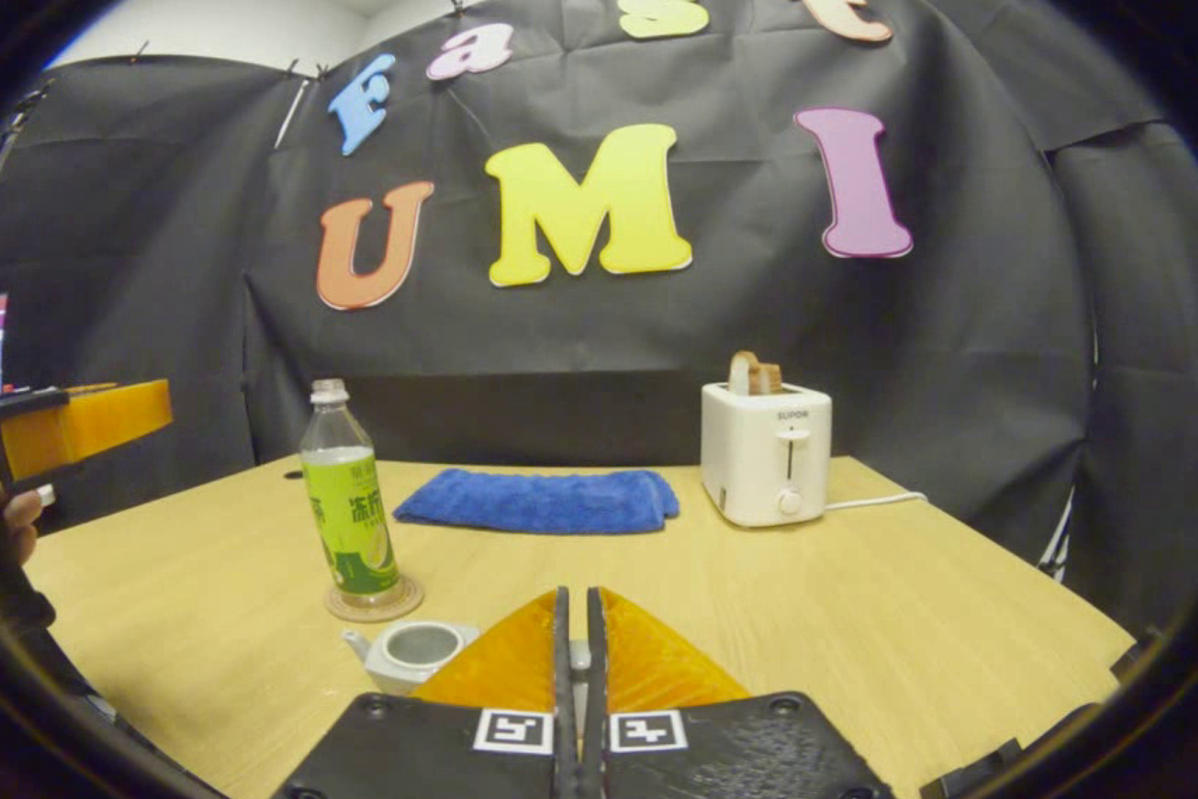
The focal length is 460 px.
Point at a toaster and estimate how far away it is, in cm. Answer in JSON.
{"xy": [765, 452], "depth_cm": 47.4}
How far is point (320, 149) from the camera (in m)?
0.896
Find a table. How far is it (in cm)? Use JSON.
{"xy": [873, 634], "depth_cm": 25.0}
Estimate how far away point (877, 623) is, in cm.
26.2
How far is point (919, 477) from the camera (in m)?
0.638
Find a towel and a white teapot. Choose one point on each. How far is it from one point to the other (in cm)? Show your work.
Towel: pixel (540, 501), depth ≈ 61.5 cm
White teapot: pixel (411, 652), depth ≈ 22.8 cm
Offset across the image ≈ 6.3 cm
Depth offset = 61.5 - 22.8 = 38.7 cm
Straight-line distance = sqrt(offset across the image^2 + depth offset^2) = sqrt(6.3^2 + 38.7^2) = 39.2 cm
